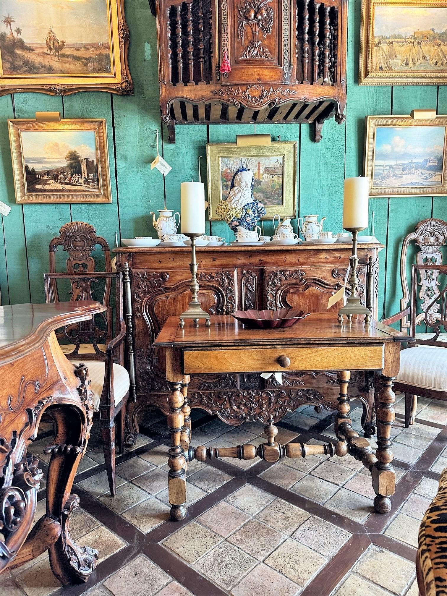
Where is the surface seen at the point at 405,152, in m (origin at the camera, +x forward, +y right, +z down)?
(3.10, 1.48, -1.18)

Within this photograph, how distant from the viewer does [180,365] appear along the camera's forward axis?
1.72m

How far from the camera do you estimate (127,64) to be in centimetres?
284

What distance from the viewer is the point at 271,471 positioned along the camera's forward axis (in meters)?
2.16

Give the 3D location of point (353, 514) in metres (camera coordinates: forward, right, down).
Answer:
(1.78, 0.61, 1.01)

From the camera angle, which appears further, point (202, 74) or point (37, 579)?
point (202, 74)

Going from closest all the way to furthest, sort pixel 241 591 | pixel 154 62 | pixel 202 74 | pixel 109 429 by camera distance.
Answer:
pixel 241 591, pixel 109 429, pixel 202 74, pixel 154 62

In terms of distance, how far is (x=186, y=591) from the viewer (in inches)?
54.7

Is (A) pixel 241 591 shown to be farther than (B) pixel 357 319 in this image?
No

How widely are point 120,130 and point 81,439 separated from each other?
2427 mm

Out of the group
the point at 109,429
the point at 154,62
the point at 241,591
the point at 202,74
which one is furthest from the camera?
the point at 154,62

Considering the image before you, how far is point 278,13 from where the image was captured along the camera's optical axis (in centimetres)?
230

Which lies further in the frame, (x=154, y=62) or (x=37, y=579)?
(x=154, y=62)

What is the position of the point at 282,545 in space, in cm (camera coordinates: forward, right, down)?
(160, 25, 104)

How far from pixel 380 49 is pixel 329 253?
1763 mm

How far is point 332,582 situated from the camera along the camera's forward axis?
141cm

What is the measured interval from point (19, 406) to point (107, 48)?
2826 millimetres

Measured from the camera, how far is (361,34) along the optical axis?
292 cm

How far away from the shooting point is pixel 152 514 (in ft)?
5.97

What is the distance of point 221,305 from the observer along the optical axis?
2514mm

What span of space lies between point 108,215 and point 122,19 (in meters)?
1.41

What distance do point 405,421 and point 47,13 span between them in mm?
3878

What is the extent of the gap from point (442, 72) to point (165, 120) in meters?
2.24
